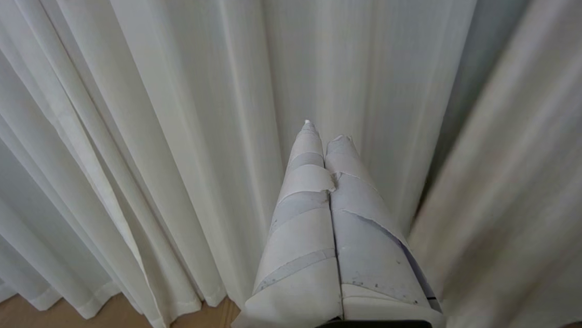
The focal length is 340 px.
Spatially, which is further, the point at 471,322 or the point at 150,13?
the point at 471,322

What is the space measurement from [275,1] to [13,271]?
1.242 metres

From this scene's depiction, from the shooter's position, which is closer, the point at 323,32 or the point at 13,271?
the point at 323,32

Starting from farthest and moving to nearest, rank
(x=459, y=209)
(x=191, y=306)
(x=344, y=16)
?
(x=191, y=306), (x=459, y=209), (x=344, y=16)

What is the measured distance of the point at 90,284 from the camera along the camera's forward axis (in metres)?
1.183

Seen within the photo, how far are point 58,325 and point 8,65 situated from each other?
3.468ft

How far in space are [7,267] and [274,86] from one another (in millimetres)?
1127

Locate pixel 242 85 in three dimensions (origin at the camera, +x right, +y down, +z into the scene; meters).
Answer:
(-0.089, -0.146, 0.638)

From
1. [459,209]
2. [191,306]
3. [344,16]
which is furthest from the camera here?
[191,306]

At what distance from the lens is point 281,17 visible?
0.583 m

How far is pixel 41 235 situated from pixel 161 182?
489mm

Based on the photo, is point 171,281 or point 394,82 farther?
point 171,281

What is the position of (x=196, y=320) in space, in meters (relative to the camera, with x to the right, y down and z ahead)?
(-0.340, 0.567, 1.205)

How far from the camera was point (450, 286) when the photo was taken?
104.1 centimetres

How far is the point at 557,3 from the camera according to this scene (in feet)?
1.703

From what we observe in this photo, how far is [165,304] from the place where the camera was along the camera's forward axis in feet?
3.706

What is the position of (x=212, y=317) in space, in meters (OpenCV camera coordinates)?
(-0.285, 0.558, 1.210)

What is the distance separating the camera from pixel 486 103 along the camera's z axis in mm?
652

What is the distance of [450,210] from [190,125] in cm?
67.4

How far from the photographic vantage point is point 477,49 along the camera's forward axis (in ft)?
1.921

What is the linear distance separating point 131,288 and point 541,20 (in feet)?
3.834

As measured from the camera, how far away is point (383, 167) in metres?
0.753

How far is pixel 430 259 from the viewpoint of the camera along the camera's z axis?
3.339 feet
